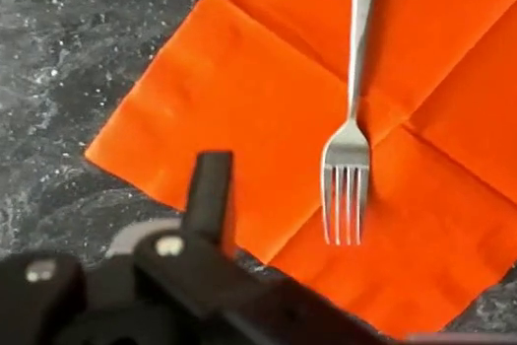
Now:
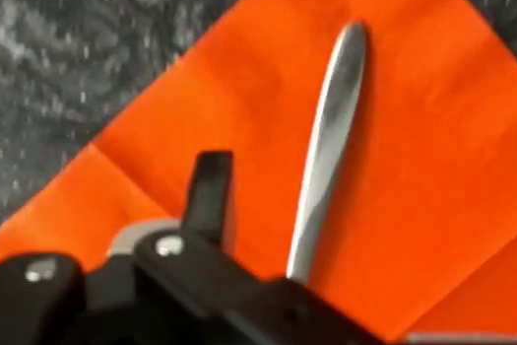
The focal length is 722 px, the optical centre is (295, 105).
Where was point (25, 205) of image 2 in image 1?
[171, 35]
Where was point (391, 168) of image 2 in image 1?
out of view
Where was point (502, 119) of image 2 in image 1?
out of view
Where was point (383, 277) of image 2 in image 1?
[416, 54]
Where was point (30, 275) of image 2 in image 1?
on the gripper
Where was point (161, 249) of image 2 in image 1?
on the gripper
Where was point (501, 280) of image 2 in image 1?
[500, 45]
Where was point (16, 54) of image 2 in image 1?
out of view
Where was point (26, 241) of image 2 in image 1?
[175, 61]
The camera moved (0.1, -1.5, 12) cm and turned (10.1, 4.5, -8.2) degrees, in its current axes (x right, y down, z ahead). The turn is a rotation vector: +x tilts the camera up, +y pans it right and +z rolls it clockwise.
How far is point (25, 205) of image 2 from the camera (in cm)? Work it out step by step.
Same point in image 1: (171, 35)
Lens distortion: small
Corrected for the turn = (171, 35) rotated by (-10.1, -4.5, 8.2) degrees = (115, 141)
Parallax in x = 115 - 25 = 90 px
Pixels from centre = 115 - 295 = -180 px
Depth = (focal length * move right - pixels from centre * move ahead) / parallax = (722 * 0.1 - (-180) * 12) / 90 = (72.2 - (-2160)) / 90 = 2232.2 / 90 = 24.8 cm
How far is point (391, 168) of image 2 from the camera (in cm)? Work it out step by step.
Same point in image 1: out of view, so can't triangulate
Depth by eye: about 24.9 cm
